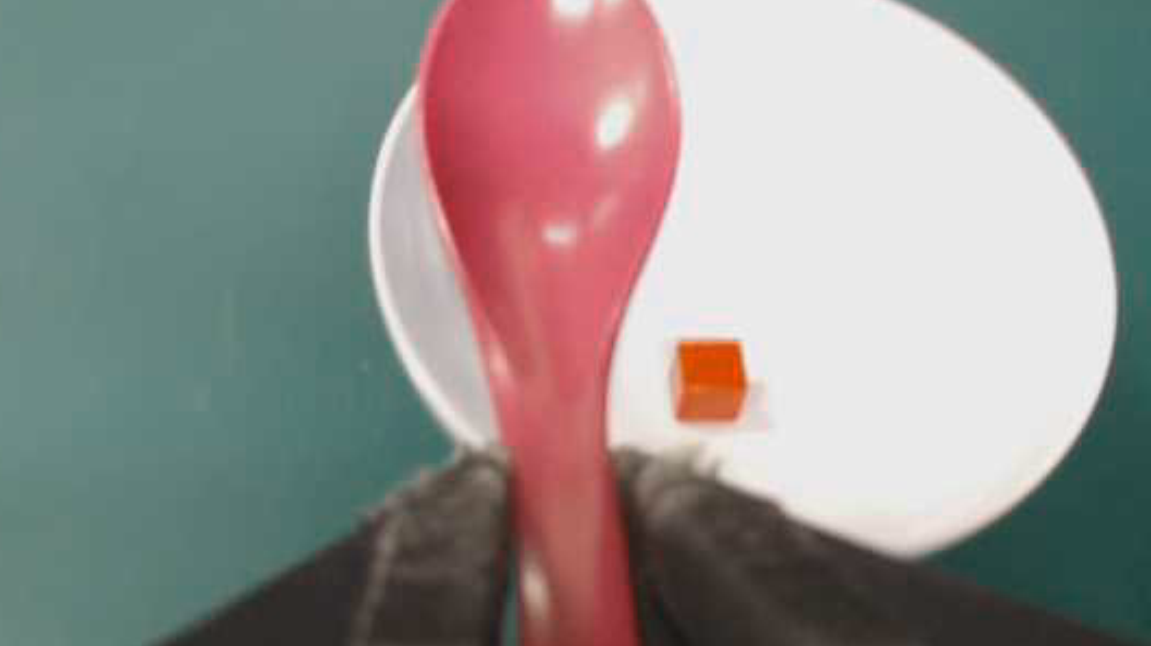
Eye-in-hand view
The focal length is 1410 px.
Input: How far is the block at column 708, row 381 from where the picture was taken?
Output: I'd estimate 32.3 centimetres.
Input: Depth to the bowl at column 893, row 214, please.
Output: Roughly 34.1 centimetres from the viewpoint.
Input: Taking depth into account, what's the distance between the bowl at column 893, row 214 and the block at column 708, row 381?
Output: Just about 6.6 centimetres.
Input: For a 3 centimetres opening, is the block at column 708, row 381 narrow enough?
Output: Yes
